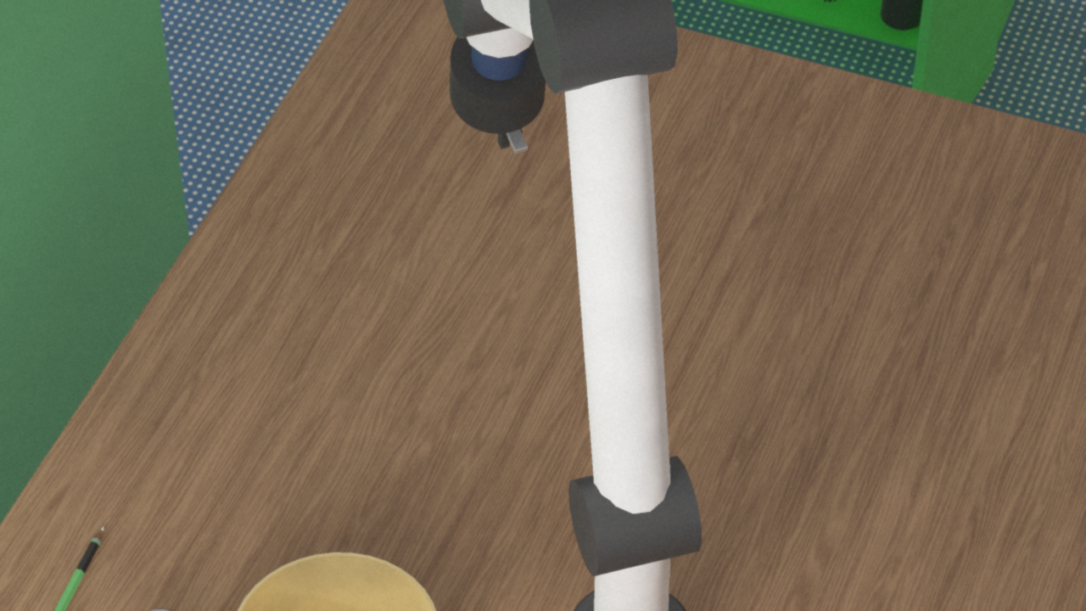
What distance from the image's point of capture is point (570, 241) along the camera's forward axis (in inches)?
110.53

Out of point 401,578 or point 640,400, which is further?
point 401,578

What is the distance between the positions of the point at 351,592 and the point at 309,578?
0.139ft

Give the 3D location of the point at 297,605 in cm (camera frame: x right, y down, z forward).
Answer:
(-20.7, 25.2, 246.0)

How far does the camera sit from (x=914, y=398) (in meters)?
2.672

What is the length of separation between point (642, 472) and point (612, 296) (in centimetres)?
16.7

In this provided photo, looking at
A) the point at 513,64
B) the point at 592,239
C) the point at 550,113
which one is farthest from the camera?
the point at 550,113

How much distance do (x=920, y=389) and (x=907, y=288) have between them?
0.412 ft

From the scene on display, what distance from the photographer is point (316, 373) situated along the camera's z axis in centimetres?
269.2

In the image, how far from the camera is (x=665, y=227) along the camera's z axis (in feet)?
9.255

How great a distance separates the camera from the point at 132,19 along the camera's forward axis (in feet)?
10.670

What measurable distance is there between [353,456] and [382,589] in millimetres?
207

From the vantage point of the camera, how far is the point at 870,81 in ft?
9.713

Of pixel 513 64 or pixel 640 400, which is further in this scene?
pixel 513 64

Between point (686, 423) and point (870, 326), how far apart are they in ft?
0.698

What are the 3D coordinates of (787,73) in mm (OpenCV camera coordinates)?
(248, -235, 2969)

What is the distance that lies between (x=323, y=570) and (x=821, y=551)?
44.0 cm

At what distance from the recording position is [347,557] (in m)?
2.431

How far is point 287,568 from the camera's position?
2421 millimetres

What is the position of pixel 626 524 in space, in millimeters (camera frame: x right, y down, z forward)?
(66, 172, 2300)

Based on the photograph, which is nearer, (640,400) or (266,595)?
(640,400)

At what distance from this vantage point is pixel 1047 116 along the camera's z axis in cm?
400.8

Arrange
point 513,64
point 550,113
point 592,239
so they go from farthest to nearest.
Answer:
point 550,113 → point 513,64 → point 592,239
